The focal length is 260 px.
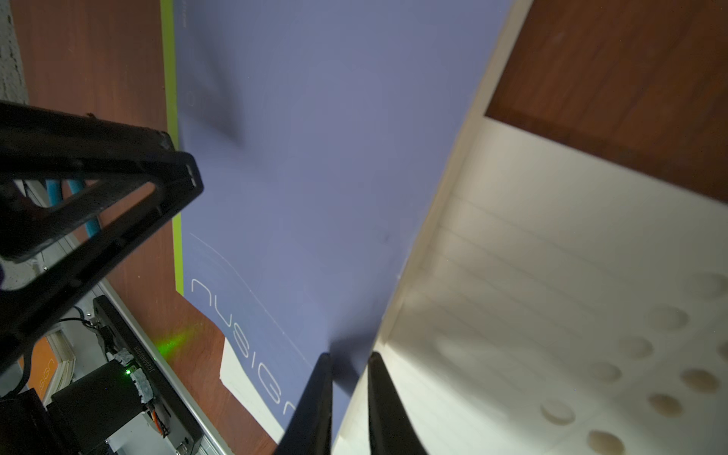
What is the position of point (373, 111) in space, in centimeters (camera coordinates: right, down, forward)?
(0.5, -3.1, 7.5)

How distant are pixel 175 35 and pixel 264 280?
11.0 centimetres

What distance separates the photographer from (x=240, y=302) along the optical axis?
0.140 metres

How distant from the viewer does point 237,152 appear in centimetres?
10.8

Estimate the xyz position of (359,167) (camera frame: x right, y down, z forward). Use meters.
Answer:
(0.001, -0.017, 0.082)

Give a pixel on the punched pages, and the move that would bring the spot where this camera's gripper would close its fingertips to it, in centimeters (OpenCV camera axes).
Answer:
[551, 295], offset (5.5, -3.2, -2.2)

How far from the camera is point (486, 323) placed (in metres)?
0.084

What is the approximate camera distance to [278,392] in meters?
0.144

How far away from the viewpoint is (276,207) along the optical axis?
0.343 ft

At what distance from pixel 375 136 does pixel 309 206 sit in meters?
0.035

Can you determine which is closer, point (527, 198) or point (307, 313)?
point (527, 198)

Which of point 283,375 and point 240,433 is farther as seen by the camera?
point 240,433

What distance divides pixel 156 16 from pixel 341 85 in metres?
0.112

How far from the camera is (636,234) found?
2.42 inches

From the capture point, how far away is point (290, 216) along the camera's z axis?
102 mm

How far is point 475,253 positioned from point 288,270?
0.074 meters

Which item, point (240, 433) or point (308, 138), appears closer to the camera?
point (308, 138)

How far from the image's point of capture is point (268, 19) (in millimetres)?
86
